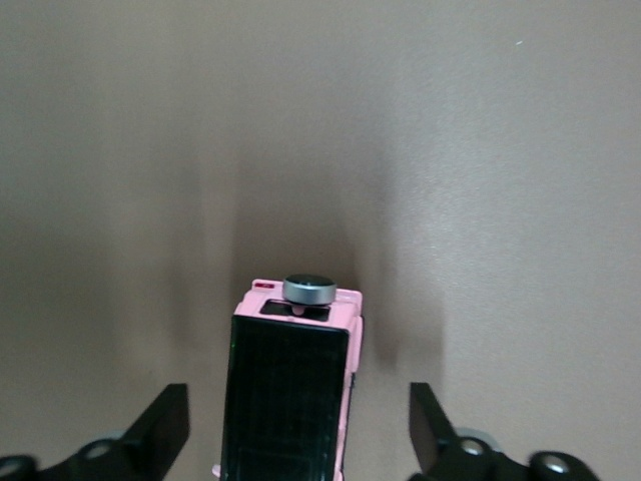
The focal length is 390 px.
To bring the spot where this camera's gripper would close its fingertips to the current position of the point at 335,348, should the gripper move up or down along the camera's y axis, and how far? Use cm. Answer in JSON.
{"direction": "up", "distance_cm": 2.8}

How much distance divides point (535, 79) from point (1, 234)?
0.262 metres

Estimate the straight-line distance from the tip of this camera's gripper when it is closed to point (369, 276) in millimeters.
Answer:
59

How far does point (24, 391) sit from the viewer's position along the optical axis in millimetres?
203

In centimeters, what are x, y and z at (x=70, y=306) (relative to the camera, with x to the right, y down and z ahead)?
(-12.8, 3.1, 19.5)

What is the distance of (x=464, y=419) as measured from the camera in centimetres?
18.0

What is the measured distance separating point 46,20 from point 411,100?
6.80 inches

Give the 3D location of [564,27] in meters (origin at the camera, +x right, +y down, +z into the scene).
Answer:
(0.099, -0.089, 0.158)

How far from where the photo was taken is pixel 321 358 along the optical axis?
13.0cm

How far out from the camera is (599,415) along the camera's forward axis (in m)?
0.173

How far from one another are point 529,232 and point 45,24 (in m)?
0.240

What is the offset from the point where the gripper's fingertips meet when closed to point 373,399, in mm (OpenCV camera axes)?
(34, 11, 19)

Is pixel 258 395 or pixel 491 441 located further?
pixel 491 441

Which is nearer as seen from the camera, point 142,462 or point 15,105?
point 142,462

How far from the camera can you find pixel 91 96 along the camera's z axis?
182mm

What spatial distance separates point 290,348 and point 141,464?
55mm

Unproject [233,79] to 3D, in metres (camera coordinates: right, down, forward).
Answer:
(-0.040, -0.074, 0.174)

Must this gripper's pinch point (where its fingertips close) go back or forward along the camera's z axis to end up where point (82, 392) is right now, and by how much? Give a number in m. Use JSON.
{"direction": "forward", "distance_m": 0.035}

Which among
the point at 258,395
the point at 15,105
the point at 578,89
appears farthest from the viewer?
the point at 15,105

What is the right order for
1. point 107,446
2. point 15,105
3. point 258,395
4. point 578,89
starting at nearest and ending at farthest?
point 107,446 < point 258,395 < point 578,89 < point 15,105

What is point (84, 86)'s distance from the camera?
18.2 centimetres

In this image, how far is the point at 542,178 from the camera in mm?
165

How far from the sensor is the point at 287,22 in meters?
0.169

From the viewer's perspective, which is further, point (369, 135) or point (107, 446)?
point (369, 135)

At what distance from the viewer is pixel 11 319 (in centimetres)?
19.9

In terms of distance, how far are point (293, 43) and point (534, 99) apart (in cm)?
10.6

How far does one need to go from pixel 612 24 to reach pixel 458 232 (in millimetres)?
102
